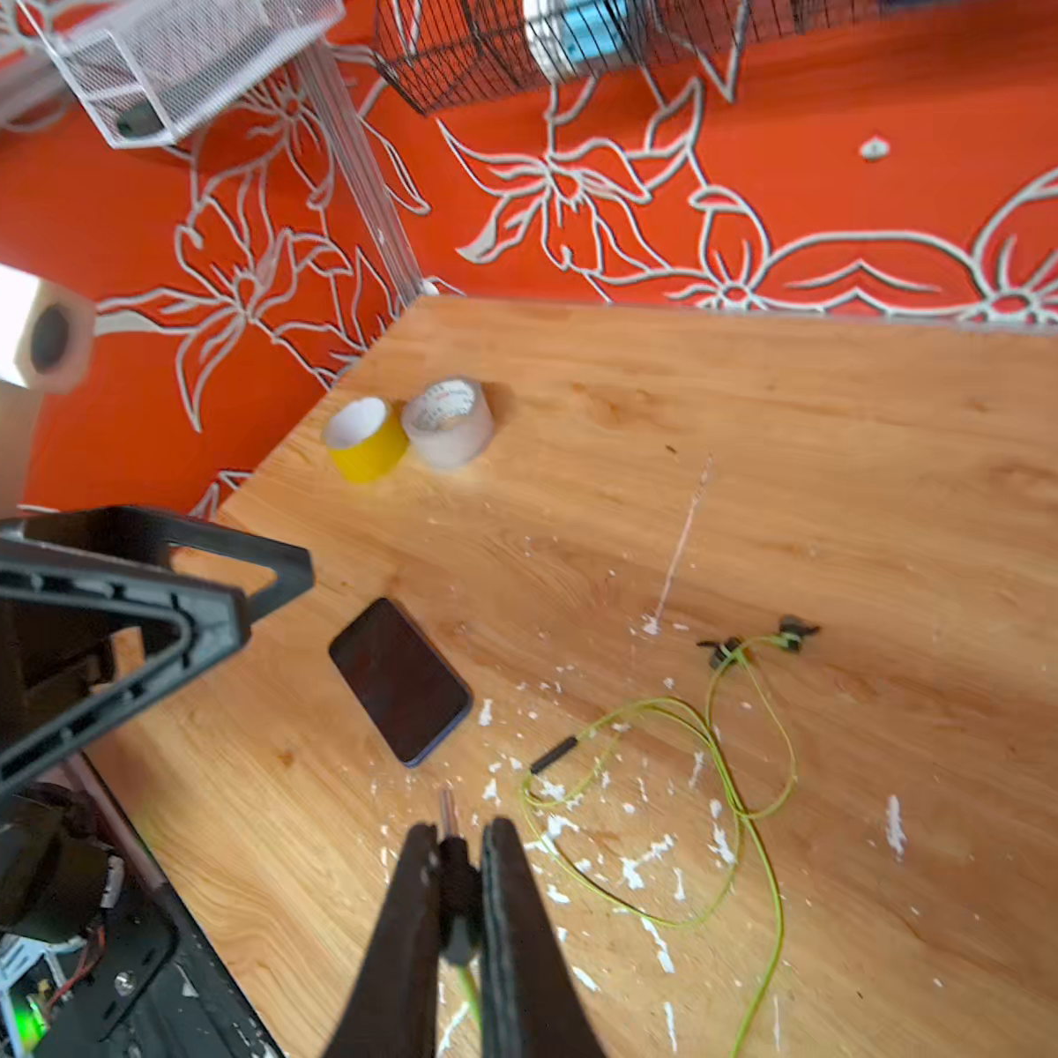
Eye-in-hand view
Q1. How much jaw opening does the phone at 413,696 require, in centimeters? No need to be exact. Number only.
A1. 7

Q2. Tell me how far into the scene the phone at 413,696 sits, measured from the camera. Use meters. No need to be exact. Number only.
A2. 0.48

